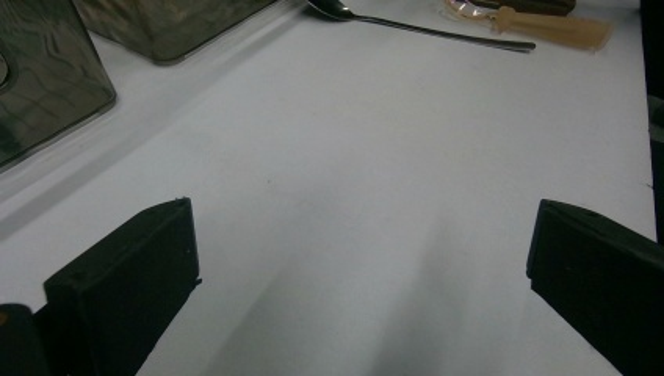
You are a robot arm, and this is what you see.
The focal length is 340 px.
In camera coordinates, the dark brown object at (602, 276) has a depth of 2.7 inches.
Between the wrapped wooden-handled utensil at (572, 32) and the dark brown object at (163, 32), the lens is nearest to the dark brown object.
